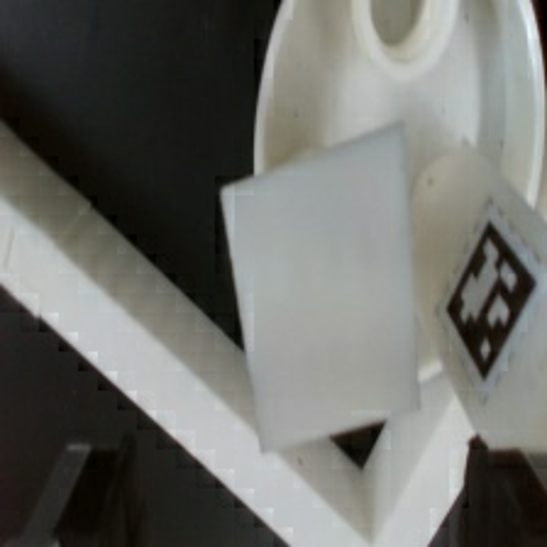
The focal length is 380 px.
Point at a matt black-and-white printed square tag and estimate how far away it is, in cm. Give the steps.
Pixel: (492, 299)
Edge pixels: (452, 284), (527, 319)
Span in the image = √((527 − 452)² + (319 − 284)²) = 83 px
Real span ≈ 2.4 cm
Distance from the camera = focal length × real span / span in the image = 380 × 2.4 / 83 = 11.0 cm
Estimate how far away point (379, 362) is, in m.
0.081
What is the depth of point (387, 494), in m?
0.175
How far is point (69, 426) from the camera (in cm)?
20.3
